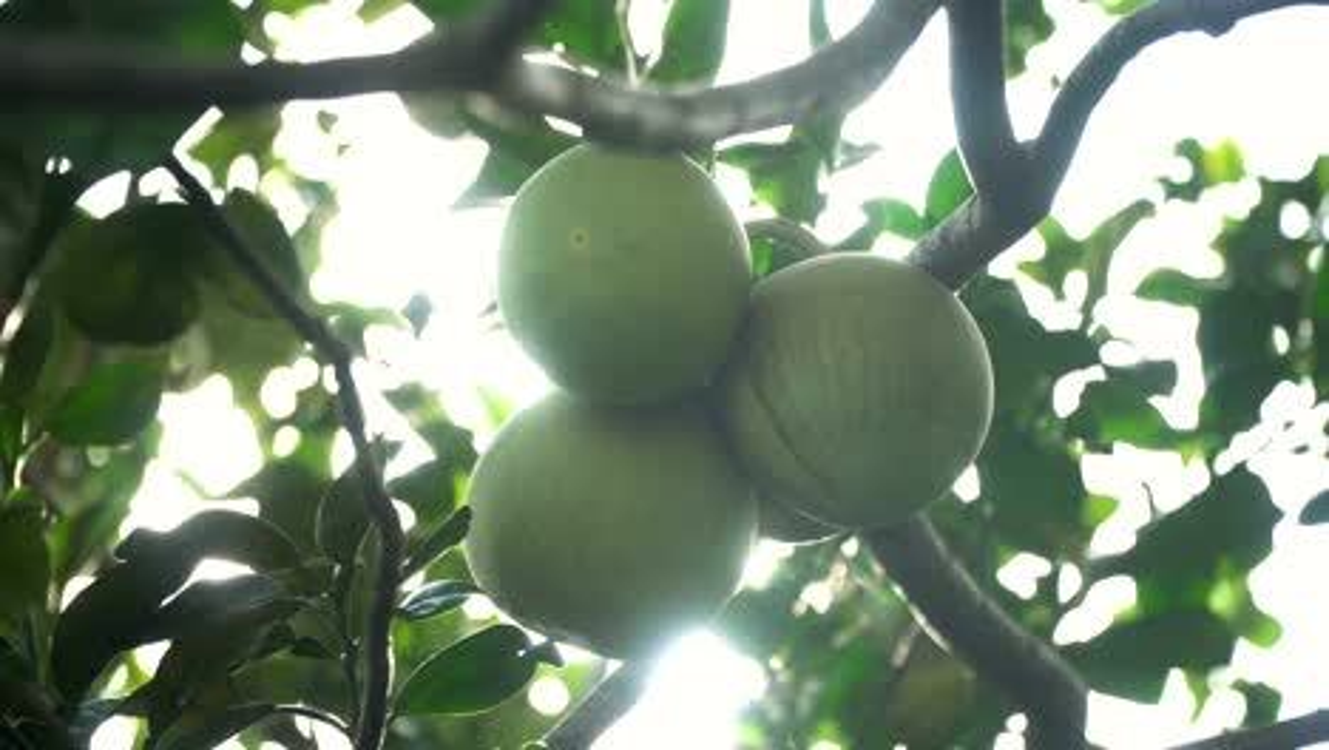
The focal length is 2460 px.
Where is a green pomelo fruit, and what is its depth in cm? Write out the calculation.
Location: (609, 521)
Endpoints: (472, 512), (753, 532)
Size in the image = √((753 - 472)² + (532 - 512)²) = 282 px
True size ≈ 14.0 cm
Depth = focal length × true size / size in the image = 2460 × 14.0 / 282 = 122.1 cm
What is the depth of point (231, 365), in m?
1.452
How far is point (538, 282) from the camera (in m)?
1.183
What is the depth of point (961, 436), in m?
1.218
